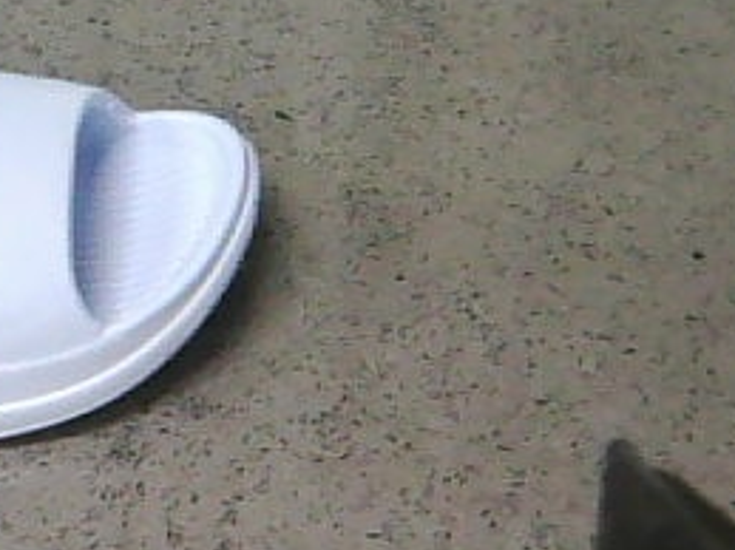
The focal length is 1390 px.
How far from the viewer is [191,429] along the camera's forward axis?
0.338m

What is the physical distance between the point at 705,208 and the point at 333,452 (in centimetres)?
13.8

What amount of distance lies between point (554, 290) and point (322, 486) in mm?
90

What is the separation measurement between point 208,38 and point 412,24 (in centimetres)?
6.7

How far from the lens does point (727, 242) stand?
39.7 cm

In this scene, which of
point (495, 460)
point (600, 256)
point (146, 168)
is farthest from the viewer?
point (600, 256)

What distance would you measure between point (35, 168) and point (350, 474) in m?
0.105

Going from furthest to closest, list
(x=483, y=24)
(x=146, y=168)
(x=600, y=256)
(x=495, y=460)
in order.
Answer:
(x=483, y=24)
(x=600, y=256)
(x=146, y=168)
(x=495, y=460)

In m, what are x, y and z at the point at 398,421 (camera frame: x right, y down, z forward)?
(0.007, 0.035, 0.345)

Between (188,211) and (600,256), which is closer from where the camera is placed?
(188,211)

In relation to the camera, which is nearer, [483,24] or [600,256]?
[600,256]

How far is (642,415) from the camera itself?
1.157ft

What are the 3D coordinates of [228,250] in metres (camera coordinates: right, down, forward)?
(-0.034, -0.006, 0.341)

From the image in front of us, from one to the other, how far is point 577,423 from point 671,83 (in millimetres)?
143

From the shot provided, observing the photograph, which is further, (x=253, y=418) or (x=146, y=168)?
(x=146, y=168)

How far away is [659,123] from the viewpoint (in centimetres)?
43.1

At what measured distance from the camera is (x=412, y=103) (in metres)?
0.430

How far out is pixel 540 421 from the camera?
349 mm

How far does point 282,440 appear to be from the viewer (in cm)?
33.8

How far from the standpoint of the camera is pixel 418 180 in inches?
15.96

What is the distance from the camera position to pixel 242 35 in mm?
448

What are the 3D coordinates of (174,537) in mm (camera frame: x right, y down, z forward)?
(-44, 59, 317)
